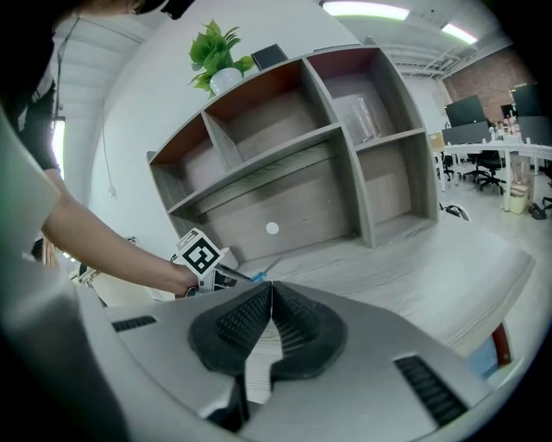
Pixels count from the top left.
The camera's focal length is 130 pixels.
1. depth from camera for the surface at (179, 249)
20.7cm
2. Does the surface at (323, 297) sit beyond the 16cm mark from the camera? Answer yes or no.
No
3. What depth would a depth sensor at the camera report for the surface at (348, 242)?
40.4cm
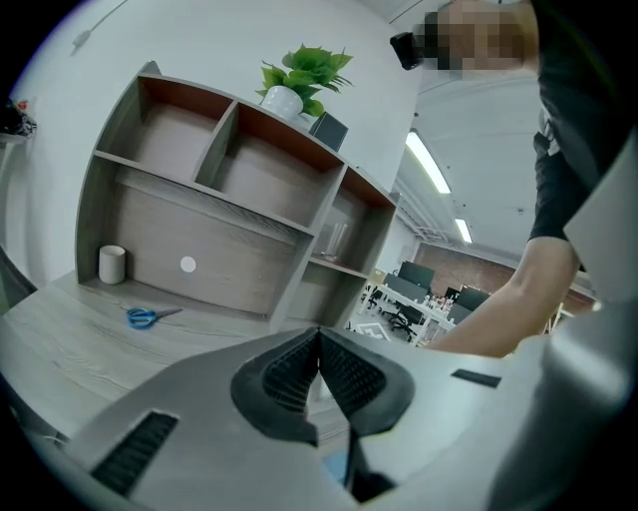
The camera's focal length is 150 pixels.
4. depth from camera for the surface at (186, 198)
31.5cm
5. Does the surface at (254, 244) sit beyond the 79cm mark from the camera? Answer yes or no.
No
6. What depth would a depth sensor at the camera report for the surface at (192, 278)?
39.0cm
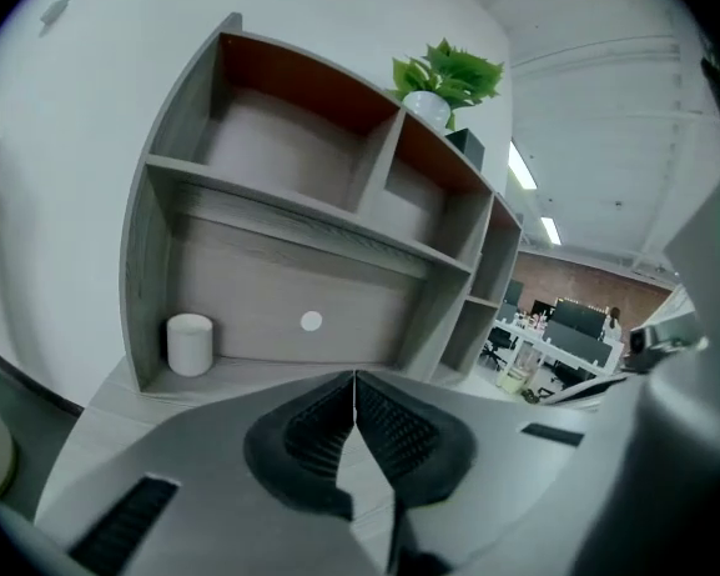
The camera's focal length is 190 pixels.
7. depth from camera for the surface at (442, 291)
48.4cm
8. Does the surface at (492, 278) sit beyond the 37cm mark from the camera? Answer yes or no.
Yes
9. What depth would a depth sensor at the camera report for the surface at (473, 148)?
35.3cm
